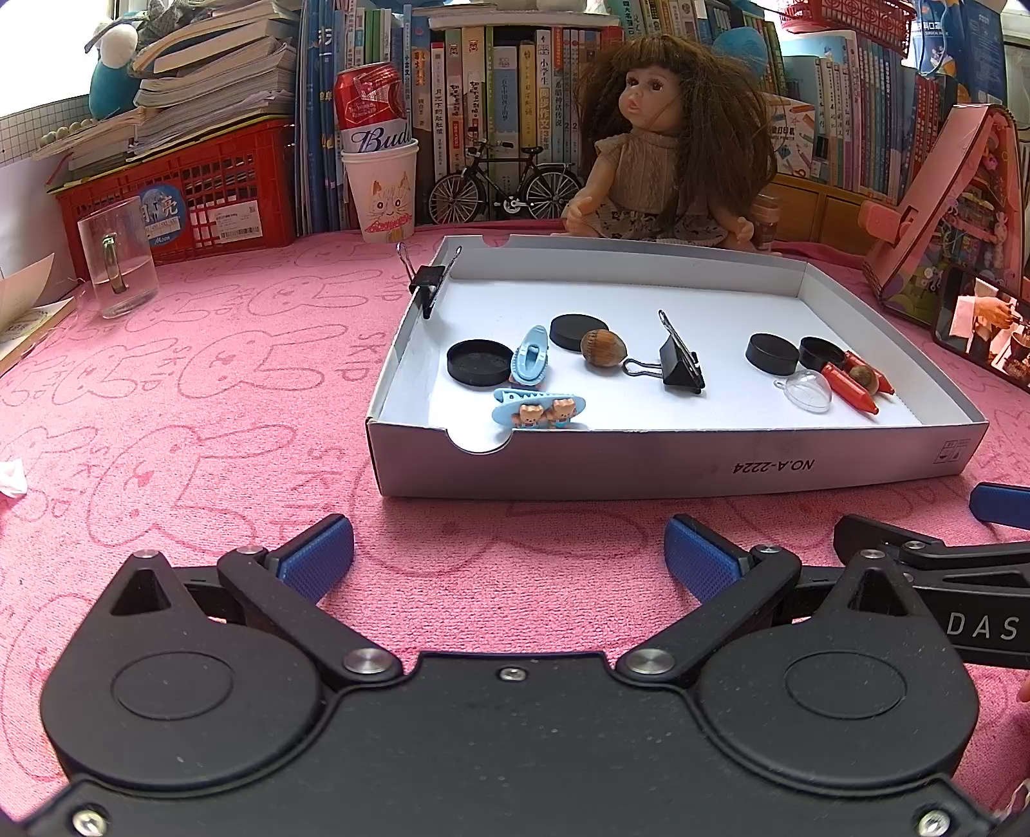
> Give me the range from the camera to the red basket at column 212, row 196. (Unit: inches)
It's roughly 17.1 in from the lens.
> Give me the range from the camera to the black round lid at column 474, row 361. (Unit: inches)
It's roughly 9.4 in from the lens.
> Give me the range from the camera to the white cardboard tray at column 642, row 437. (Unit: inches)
It's roughly 6.0 in from the lens.
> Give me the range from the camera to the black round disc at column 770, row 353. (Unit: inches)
It's roughly 9.9 in from the lens.
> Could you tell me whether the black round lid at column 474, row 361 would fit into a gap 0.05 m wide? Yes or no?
yes
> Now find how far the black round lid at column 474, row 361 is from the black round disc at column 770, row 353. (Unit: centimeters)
Looks like 17.1 cm.
